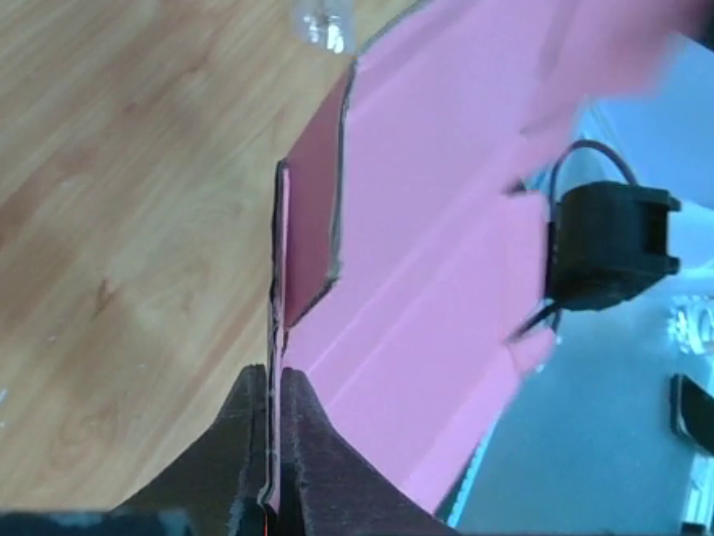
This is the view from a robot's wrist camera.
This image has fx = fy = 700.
(1) Distance of the spot at (x=541, y=379) from the lens, in mm? Return JSON.
Solution: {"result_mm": 670}
(2) Which lies at the greater depth: the spot at (x=645, y=342) or the spot at (x=217, y=381)? Return JSON.
Solution: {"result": "spot at (x=645, y=342)"}
(3) Is distance camera to the spot at (x=114, y=23) smaller than 220 millimetres? Return JSON.
Solution: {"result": false}
